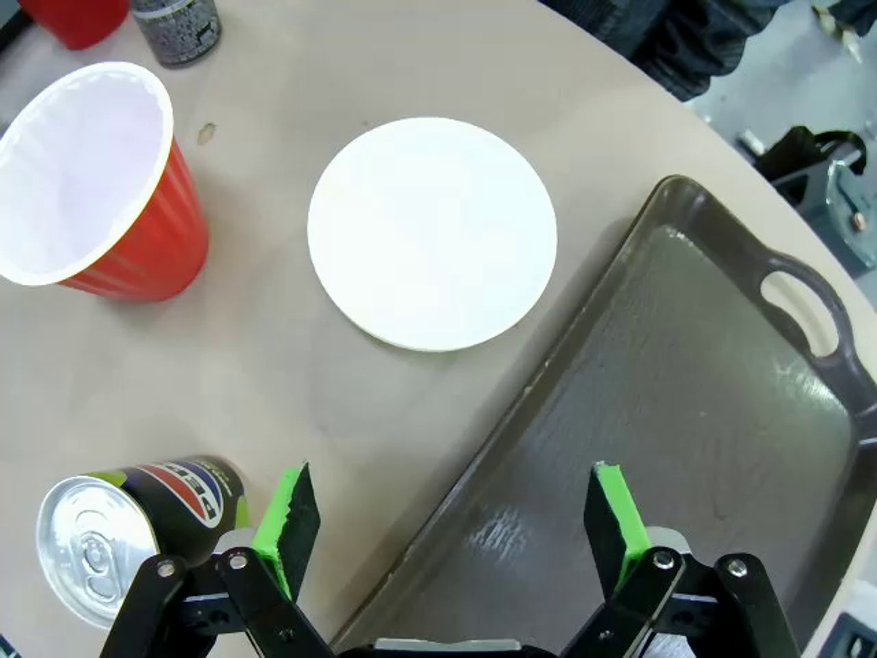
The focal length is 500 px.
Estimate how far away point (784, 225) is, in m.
0.305
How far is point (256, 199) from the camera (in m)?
0.258
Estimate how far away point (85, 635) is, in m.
0.201
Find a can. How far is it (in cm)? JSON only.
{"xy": [130, 536], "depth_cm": 12.0}
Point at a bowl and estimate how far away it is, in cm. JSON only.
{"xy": [432, 230], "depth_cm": 21.7}
